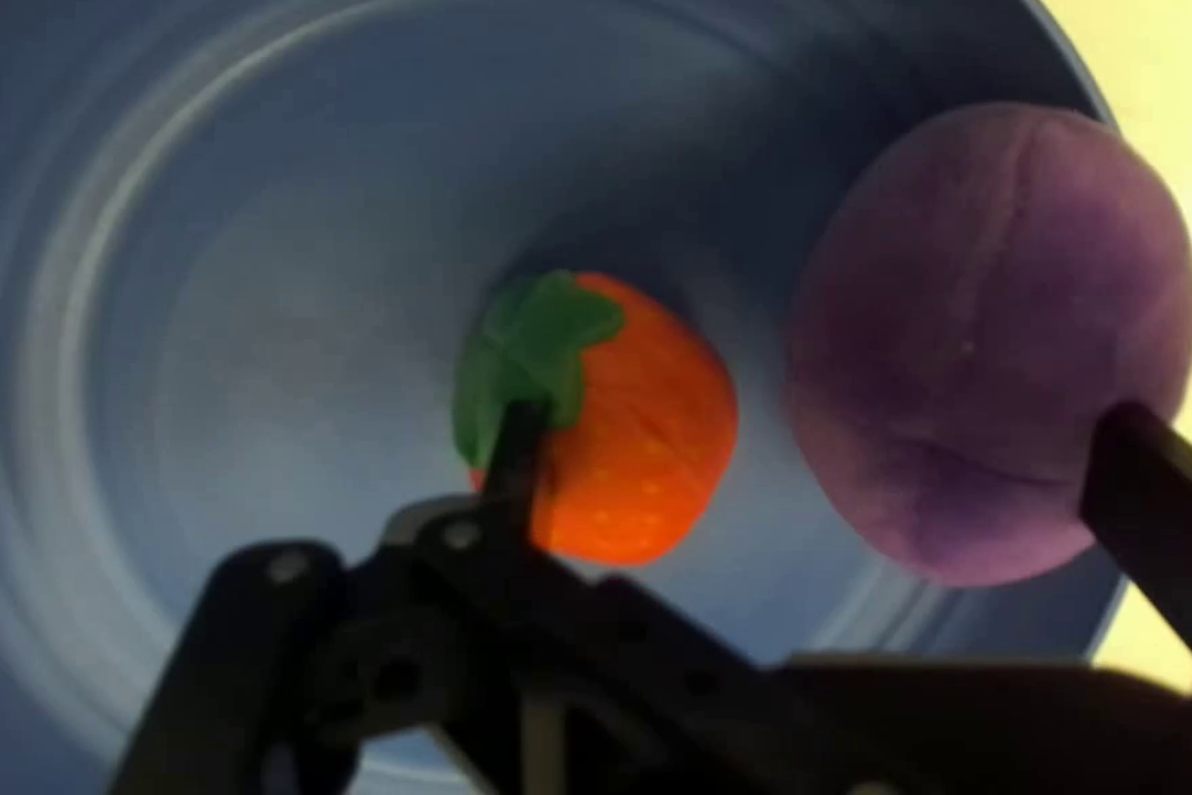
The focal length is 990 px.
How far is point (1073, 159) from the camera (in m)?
0.149
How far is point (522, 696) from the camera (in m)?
0.097
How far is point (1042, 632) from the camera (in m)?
0.208
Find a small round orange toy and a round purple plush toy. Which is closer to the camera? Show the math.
Small round orange toy: at (579, 349), depth: about 17.4 cm
Round purple plush toy: at (994, 311), depth: about 15.2 cm
Comparison: 15.2 < 17.4
Answer: round purple plush toy
